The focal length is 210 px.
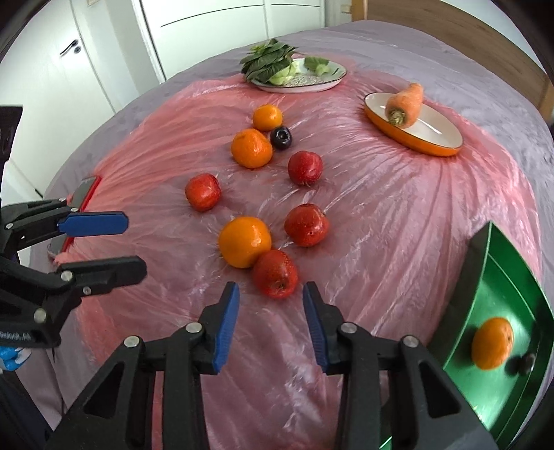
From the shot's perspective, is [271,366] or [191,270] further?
[191,270]

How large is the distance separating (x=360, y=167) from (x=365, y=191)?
3.4 cm

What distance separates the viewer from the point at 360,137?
0.740 feet

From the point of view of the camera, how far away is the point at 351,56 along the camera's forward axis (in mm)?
384

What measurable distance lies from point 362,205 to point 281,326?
118 mm

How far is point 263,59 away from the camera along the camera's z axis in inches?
11.25

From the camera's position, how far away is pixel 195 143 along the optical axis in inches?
9.51

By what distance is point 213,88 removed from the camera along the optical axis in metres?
0.315

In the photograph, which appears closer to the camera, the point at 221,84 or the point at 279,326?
the point at 279,326

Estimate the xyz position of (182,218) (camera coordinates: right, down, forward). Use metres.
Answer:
(-0.084, -0.013, 0.191)

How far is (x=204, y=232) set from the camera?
182 mm

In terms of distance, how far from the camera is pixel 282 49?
27.8 centimetres

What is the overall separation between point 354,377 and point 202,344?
55 millimetres

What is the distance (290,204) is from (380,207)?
3.16 inches

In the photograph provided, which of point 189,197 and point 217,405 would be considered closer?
point 217,405

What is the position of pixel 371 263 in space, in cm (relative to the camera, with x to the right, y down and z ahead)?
(7.4, 2.3, 14.4)

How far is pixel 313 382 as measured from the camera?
11.0 centimetres

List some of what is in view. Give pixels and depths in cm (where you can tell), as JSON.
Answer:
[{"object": "dark plum", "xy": [280, 137], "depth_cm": 22.1}, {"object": "carrot", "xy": [414, 119], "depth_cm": 21.3}, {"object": "small dark fruit", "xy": [528, 363]}, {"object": "red tray", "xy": [85, 194]}, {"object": "pink plastic sheet", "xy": [398, 215], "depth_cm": 15.9}, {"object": "green tray", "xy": [512, 277]}]
